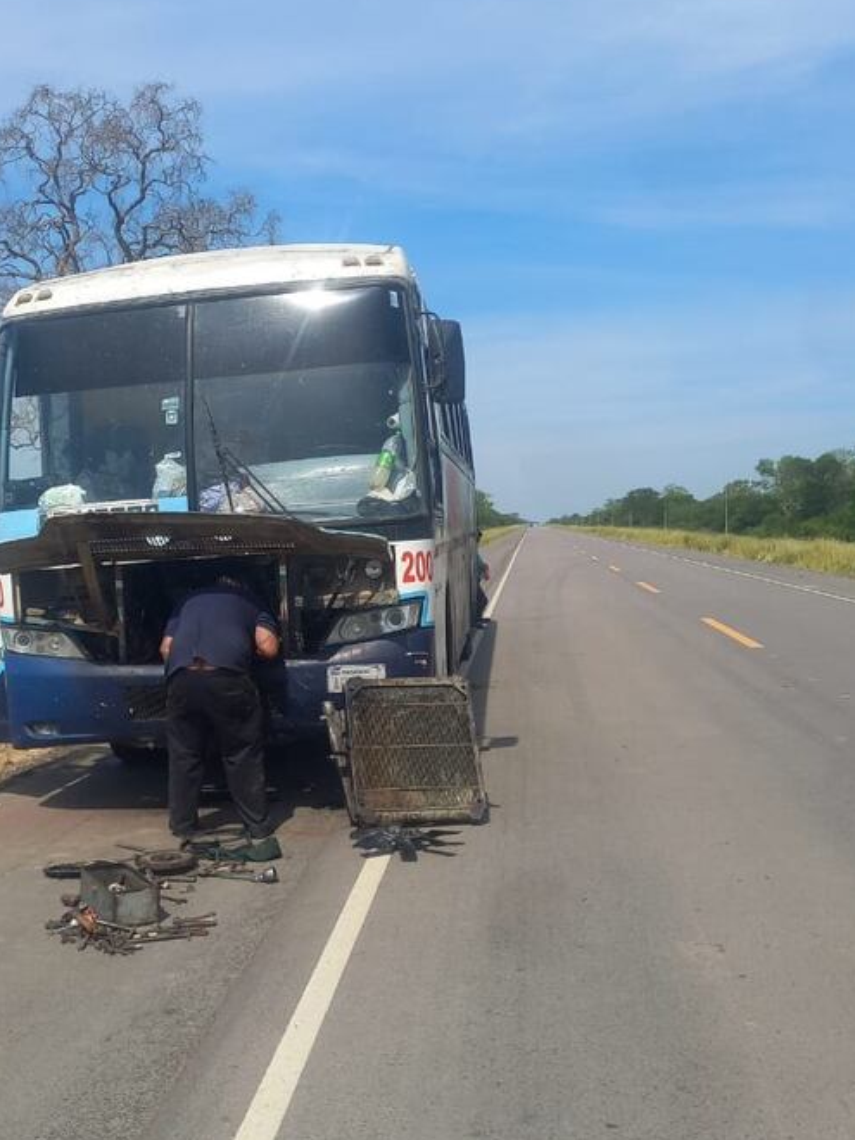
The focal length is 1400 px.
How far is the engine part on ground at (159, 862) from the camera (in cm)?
741.6
